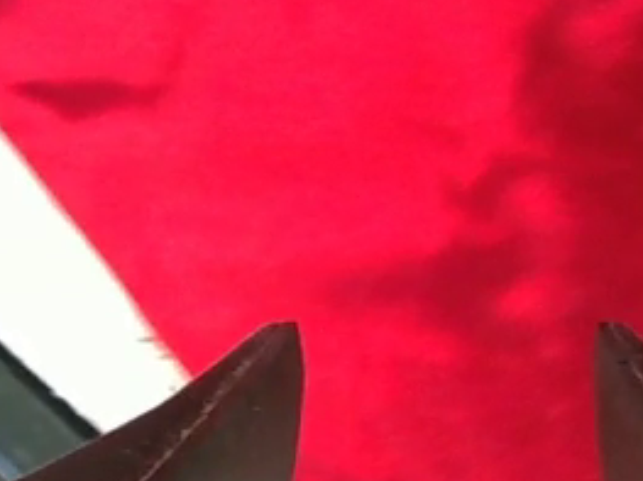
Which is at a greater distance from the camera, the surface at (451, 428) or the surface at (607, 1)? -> surface at (451, 428)
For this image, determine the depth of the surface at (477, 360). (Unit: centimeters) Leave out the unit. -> 21.6
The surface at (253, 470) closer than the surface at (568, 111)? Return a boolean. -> true
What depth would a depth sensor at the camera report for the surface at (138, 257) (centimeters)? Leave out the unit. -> 28.9
